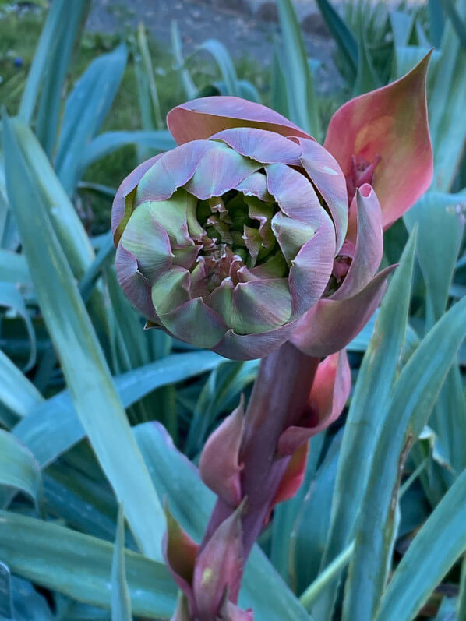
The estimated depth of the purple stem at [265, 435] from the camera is 16.3 in.
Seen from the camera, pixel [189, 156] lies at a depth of 13.0 in.
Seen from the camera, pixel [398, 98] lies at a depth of 16.1 in.
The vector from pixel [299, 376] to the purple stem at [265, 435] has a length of 1.3 in.
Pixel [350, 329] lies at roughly 14.6 in from the camera.
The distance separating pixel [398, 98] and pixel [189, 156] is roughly 5.0 in.
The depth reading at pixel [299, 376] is 15.8 in.
